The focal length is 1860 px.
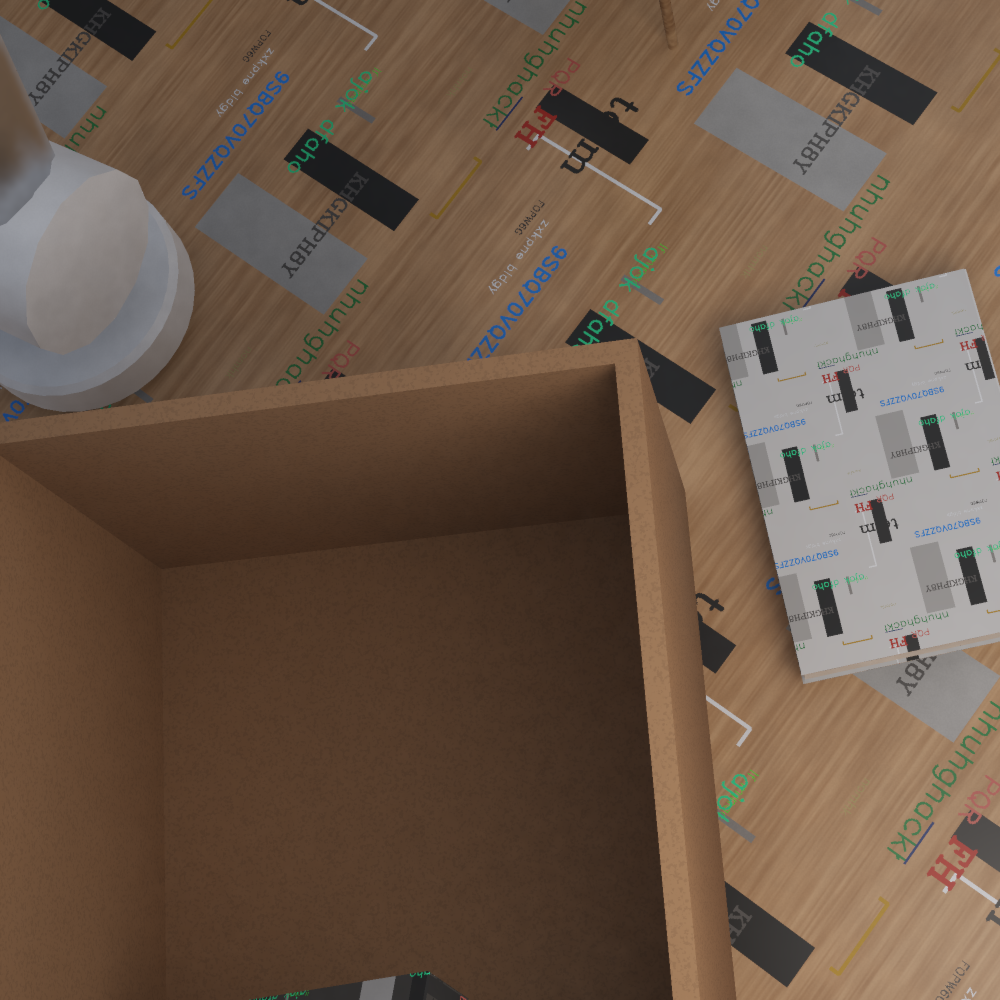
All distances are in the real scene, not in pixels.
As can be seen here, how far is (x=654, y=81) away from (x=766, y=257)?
12.8 cm

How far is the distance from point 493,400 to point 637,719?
0.733 feet

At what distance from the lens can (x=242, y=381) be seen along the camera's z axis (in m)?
1.053

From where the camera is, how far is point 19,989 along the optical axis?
79.0 cm

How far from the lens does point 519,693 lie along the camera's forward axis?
3.176 feet

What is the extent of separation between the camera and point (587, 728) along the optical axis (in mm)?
956

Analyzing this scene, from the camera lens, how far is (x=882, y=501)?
0.941m

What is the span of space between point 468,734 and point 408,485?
14.2 centimetres

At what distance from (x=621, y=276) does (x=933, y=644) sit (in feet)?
0.878

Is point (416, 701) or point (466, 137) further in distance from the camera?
point (466, 137)

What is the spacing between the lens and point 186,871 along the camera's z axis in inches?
38.34

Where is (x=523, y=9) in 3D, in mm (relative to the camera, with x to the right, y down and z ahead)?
(14, -286, 1088)

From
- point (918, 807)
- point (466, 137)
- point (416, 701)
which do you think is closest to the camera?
point (918, 807)

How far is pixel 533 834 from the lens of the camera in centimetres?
94.6

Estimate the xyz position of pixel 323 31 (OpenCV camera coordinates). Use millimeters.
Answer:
(-105, -279, 1109)

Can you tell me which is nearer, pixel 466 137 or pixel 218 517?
pixel 218 517

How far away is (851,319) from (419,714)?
1.002ft

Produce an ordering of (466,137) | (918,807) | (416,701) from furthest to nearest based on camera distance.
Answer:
(466,137) > (416,701) > (918,807)

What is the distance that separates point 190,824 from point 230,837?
0.023 m

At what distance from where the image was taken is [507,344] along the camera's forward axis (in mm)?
1029

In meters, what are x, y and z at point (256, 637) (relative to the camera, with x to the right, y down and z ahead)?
(-0.131, 0.074, 1.004)

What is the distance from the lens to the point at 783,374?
3.181 ft

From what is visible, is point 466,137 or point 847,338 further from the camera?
point 466,137
